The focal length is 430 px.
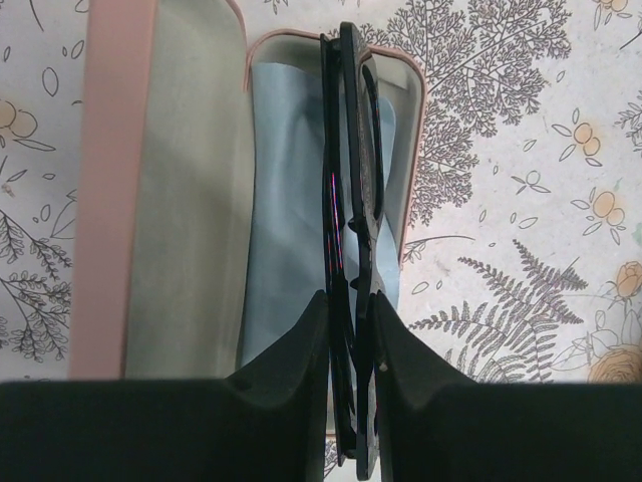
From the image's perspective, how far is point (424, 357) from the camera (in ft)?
0.293

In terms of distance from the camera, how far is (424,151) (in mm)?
184

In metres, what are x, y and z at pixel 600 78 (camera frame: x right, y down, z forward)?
(0.128, -0.074, 0.185)

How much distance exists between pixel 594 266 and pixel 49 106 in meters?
0.247

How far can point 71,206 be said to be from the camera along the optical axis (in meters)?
0.175

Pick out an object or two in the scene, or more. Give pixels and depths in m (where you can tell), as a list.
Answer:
- black-framed sunglasses (349, 151)
- open pink case (113, 201): 0.097 m

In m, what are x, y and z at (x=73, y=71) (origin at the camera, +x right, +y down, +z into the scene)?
(-0.090, -0.062, 0.166)

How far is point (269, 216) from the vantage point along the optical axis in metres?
0.167

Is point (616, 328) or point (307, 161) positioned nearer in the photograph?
point (307, 161)

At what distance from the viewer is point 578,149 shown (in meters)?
0.191

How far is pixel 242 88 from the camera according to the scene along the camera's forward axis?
0.529ft

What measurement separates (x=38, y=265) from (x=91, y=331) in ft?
0.318

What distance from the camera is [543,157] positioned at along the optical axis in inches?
7.47

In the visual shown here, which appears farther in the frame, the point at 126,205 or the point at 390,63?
the point at 390,63

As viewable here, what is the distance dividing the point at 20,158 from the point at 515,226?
20.5cm

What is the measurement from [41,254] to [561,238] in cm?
22.6

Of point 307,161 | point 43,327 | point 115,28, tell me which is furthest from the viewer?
point 43,327

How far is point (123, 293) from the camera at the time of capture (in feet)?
0.332
